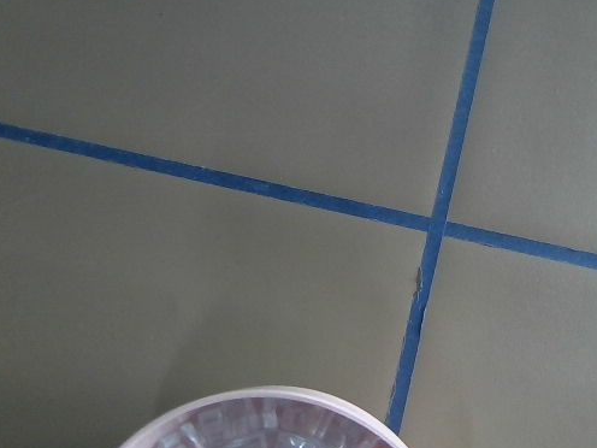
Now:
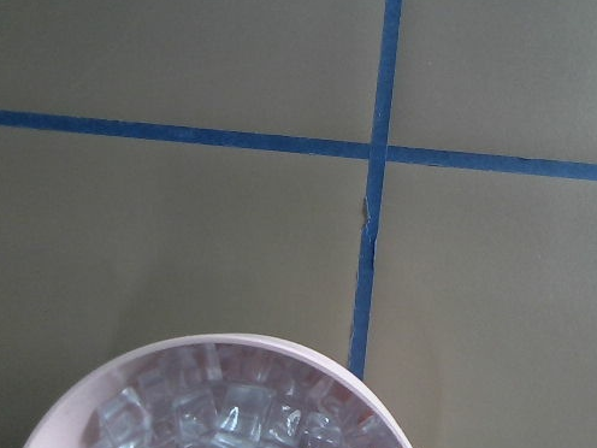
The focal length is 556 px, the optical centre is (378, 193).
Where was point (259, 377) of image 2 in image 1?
[314, 432]
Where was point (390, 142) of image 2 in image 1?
[449, 219]
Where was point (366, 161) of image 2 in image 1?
[424, 234]
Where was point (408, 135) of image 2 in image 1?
[467, 214]
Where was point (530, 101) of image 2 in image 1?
[583, 197]
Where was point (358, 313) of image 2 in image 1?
[400, 375]
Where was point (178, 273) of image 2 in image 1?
[237, 316]
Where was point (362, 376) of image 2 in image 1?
[400, 435]
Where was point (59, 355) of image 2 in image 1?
[116, 379]
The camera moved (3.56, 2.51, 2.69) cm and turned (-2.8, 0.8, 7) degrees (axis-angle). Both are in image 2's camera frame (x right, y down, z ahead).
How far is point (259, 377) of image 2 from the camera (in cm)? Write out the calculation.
Same point in image 1: (314, 432)
Lens distortion: small
With the camera's turn undone = (314, 432) rotated by (2.8, -0.8, -7) degrees = (335, 407)
Parallax in x = 335 - 259 = 76 px
Pixels from centre = 335 - 378 = -43 px
Depth = (focal length * move right - pixels from centre * move ahead) / parallax = (556 * 3.56 - (-43) * 2.69) / 76 = (1979.36 - (-115.67)) / 76 = 2095.03 / 76 = 27.6 cm
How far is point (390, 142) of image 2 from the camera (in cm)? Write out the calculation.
Same point in image 1: (449, 219)
Lens distortion: small
With the camera's turn undone = (449, 219) rotated by (2.8, -0.8, -7) degrees = (442, 184)
Parallax in x = 442 - 390 = 52 px
Pixels from centre = 442 - 378 = 64 px
Depth = (focal length * move right - pixels from centre * move ahead) / parallax = (556 * 3.56 - 64 * 2.69) / 52 = (1979.36 - 172.16) / 52 = 1807.2 / 52 = 34.8 cm
